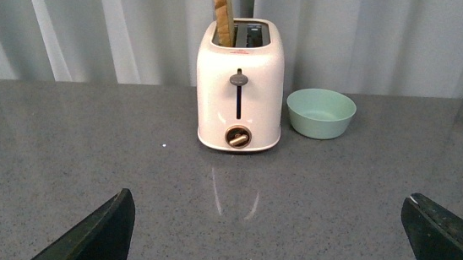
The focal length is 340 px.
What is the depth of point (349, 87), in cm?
74.6
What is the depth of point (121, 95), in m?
0.73
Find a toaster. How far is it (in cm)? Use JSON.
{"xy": [240, 77], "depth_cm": 44.2}
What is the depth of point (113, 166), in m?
0.51
